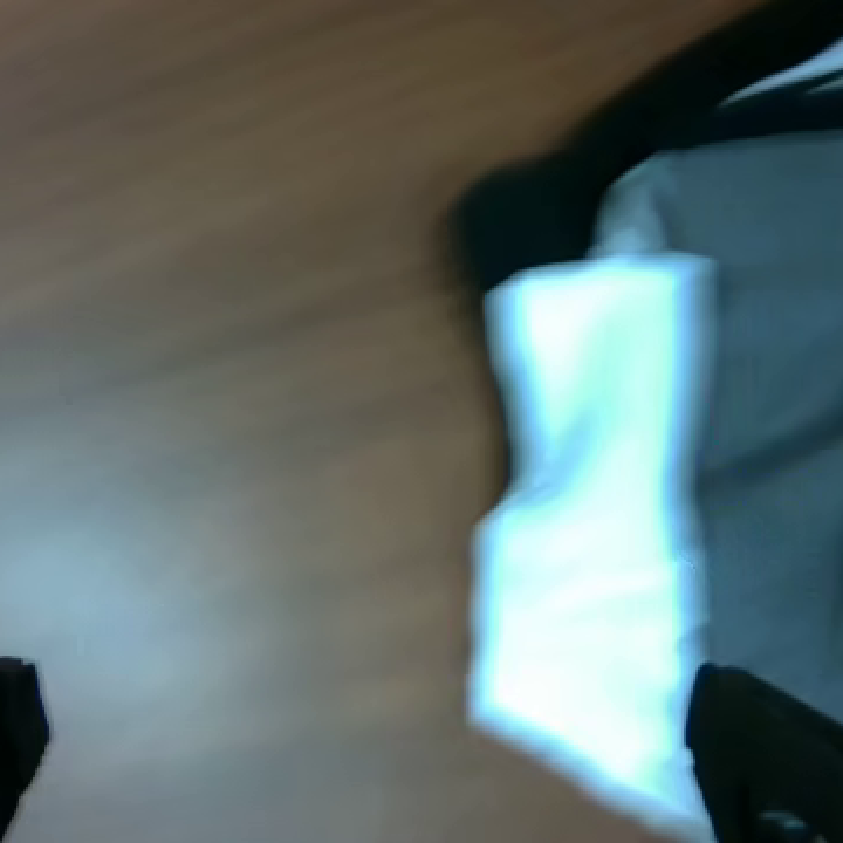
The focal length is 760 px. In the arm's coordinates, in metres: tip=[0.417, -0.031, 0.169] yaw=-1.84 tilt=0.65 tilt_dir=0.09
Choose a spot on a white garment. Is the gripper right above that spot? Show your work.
White garment: pixel (588, 612)
Where the gripper would land: (497, 606)
Gap right in the picture ≈ 0.030 m
Gap up in the picture ≈ -0.001 m
Picture right, in the arm's axes = (cos(yaw), sin(yaw)) = (cos(-1.84), sin(-1.84)) = (-0.266, -0.964)
Picture up, in the arm's axes = (-sin(yaw), cos(yaw)) = (0.964, -0.266)
Move = gap right * picture right + gap up * picture up = 0.030 * (-0.266, -0.964) + (-0.001) * (0.964, -0.266) = (-0.009, -0.029) m
New position = tip + move = (0.417, -0.031) + (-0.009, -0.029) = (0.408, -0.060) m
Length of the move = sqrt((-0.009)^2 + (-0.029)^2) = 0.030 m
Lined up (within 0.02 m)? 0.030 >= 0.02, so no
